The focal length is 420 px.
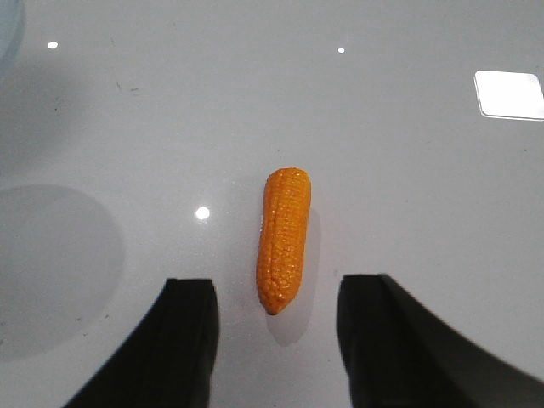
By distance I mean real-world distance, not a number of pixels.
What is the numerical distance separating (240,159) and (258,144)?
0.03 metres

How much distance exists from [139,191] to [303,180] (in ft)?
0.56

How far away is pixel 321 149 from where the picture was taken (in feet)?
1.49

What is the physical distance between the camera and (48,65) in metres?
0.54

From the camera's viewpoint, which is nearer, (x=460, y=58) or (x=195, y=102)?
(x=195, y=102)

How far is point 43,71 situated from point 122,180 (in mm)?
216

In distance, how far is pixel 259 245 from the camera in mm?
356

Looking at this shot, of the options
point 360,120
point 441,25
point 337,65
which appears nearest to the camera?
point 360,120

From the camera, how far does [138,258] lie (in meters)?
0.39

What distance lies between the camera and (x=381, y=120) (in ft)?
1.56

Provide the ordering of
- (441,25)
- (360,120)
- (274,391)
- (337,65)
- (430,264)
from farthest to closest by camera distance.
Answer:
(441,25)
(337,65)
(360,120)
(430,264)
(274,391)

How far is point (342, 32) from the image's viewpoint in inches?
22.33

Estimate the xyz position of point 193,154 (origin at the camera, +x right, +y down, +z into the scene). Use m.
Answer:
(-0.082, -0.043, 0.455)

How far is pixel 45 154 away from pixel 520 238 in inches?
19.09

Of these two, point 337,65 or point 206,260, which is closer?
point 206,260

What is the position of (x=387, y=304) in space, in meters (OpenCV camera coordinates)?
(0.027, 0.025, 0.096)

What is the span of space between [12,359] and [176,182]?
205 mm

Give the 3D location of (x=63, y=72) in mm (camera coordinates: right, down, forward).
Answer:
(-259, -153, 532)

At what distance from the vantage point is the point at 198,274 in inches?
14.82

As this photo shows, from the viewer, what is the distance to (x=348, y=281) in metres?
0.11

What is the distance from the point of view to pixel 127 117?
0.49 m

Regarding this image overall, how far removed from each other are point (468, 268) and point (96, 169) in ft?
1.24

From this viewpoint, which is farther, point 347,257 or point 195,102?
point 195,102
